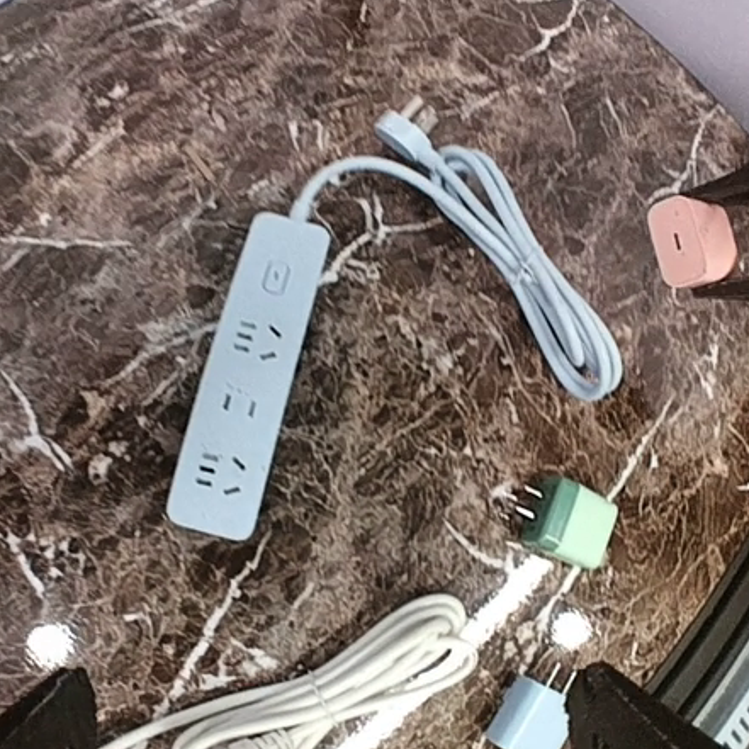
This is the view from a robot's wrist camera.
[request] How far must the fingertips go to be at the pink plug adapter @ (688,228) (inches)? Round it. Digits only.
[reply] 10
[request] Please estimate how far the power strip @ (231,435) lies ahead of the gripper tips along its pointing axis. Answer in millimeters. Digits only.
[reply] 190
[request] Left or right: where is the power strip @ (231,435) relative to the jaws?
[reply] left
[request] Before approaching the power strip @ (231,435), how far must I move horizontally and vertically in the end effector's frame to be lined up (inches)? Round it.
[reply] 2 left, 2 down
